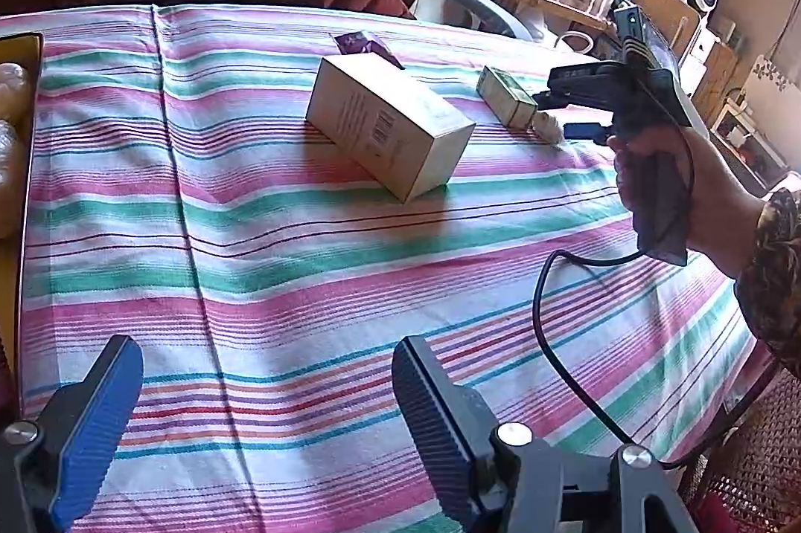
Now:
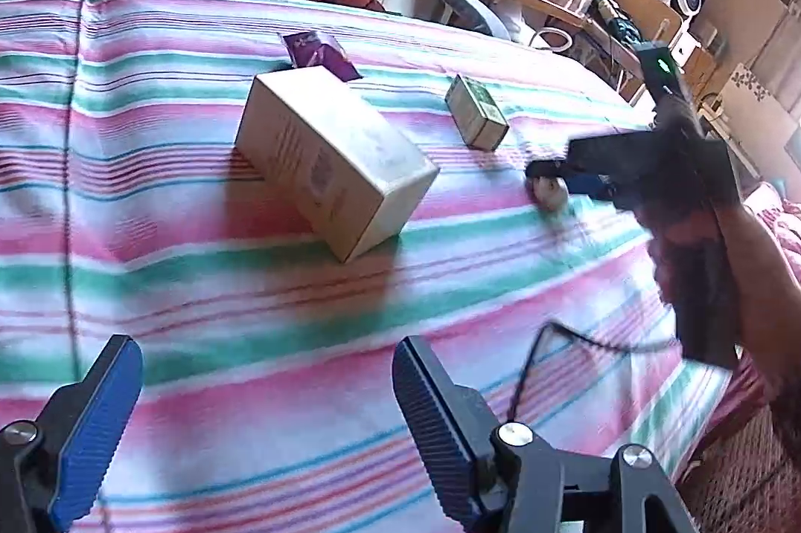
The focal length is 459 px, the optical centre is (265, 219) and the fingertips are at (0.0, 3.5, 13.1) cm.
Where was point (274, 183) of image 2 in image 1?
[342, 144]
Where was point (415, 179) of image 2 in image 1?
[458, 129]
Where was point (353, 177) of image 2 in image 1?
[408, 128]
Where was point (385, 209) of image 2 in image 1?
[435, 151]
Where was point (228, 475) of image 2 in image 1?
[325, 355]
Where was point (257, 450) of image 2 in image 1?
[348, 335]
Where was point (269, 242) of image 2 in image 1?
[343, 186]
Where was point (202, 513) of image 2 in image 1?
[304, 390]
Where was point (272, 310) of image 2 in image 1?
[350, 233]
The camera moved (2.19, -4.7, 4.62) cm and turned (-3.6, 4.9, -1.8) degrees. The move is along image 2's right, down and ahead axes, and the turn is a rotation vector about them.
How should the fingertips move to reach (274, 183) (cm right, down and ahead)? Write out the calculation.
In image 1: (342, 144)
Lens distortion: small
Corrected for the turn = (342, 144) rotated by (3.6, -4.9, 1.8) degrees = (306, 117)
Disparity in y = 117 - 183 = -66 px
Pixels from centre = 117 - 219 = -102 px
Depth = (focal length * move down - pixels from centre * move ahead) / disparity = (459 * (-4.7) - (-102) * 4.62) / (-66) = (-2157.3 - (-471.24)) / (-66) = -1686.06 / (-66) = 25.5 cm
Right of the camera = (x - centre x) * depth / focal length = (274 - 265) * 25.5 / 459 = 0.5 cm
Down from the camera = (y - centre y) * depth / focal length = (183 - 219) * 25.5 / 459 = -2.0 cm
Offset = (right, down, depth) - fingertips = (0.5, -2.0, 25.5) - (0.0, 3.5, 13.1) = (0.5, -5.5, 12.4) cm
Between the fingers? no
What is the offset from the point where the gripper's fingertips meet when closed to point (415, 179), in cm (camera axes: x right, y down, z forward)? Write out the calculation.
In image 1: (458, 129)
Lens distortion: too large to triangulate
Estimated depth: about 21.0 cm
Right of the camera: about 7.1 cm
Down from the camera: about -1.9 cm
Offset = (right, down, depth) - fingertips = (7.1, -1.9, 21.0) - (0.0, 3.5, 13.1) = (7.1, -5.4, 7.9) cm
Between the fingers? no
